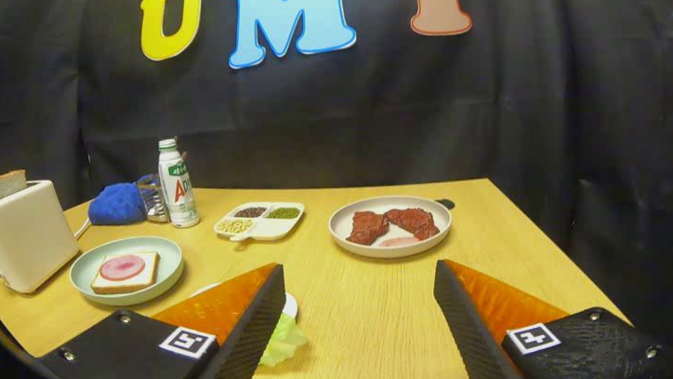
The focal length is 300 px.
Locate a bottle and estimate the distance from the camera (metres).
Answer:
(178, 182), 0.565 metres

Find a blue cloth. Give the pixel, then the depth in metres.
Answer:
[117, 204], 0.586 metres

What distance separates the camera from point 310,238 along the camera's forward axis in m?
0.530

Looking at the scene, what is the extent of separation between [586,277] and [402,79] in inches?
23.05

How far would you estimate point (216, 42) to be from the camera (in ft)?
2.321

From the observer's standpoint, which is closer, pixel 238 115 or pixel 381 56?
pixel 381 56

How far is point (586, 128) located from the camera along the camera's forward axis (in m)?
0.488

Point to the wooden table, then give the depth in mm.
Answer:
(363,358), 240 mm

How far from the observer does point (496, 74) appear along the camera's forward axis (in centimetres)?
58.8

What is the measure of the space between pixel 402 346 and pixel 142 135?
1011 millimetres

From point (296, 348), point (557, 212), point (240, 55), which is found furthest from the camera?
point (240, 55)

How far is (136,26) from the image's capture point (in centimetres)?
74.2

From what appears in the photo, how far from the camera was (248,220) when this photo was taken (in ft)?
1.939

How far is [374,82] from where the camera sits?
2.146ft

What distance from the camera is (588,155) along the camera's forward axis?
1.624 ft

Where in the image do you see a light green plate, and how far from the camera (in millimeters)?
(165, 254), 440 millimeters

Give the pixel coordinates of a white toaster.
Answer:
(24, 237)

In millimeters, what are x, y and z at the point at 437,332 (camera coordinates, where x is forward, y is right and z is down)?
(262, 94, 168)

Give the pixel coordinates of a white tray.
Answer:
(290, 305)

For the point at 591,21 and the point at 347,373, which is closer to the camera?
the point at 347,373

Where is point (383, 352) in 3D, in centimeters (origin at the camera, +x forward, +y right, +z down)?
(24.5, 3.8, 17.7)

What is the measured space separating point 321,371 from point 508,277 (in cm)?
25.3

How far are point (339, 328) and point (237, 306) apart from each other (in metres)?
0.218
